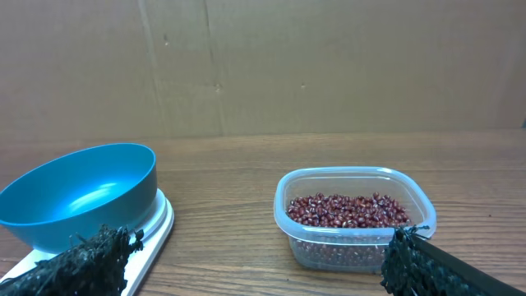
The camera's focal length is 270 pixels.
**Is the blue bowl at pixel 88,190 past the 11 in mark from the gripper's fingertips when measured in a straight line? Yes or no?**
yes

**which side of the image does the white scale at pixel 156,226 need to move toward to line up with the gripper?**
right

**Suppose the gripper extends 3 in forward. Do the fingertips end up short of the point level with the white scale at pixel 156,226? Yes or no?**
yes

